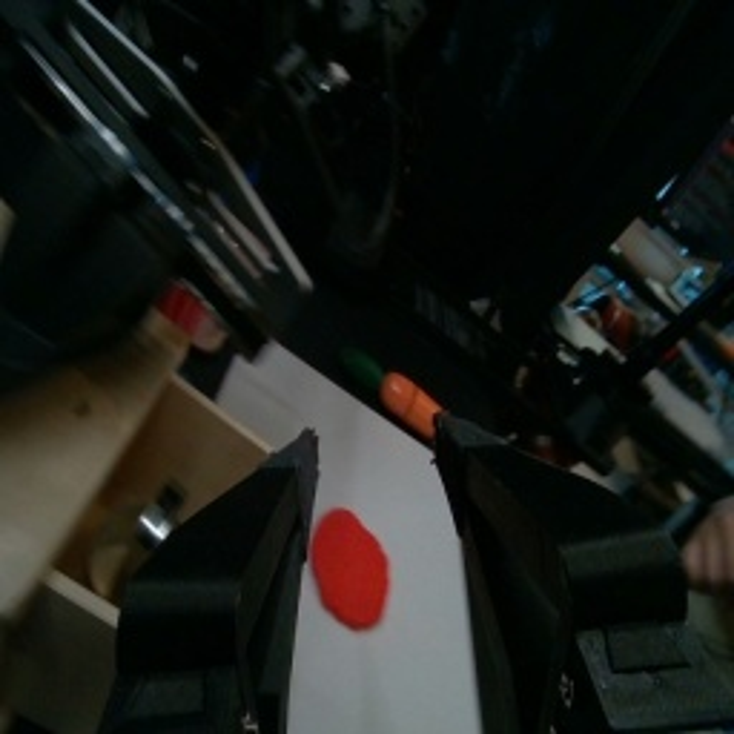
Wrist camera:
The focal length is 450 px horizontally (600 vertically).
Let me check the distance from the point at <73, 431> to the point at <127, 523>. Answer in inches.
2.3in
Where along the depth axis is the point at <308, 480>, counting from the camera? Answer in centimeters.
12.8cm
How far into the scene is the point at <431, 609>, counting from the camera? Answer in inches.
13.4in
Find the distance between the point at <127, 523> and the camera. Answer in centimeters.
21.5cm
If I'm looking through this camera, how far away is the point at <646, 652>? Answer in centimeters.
6.9cm
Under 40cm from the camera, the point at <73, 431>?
Yes
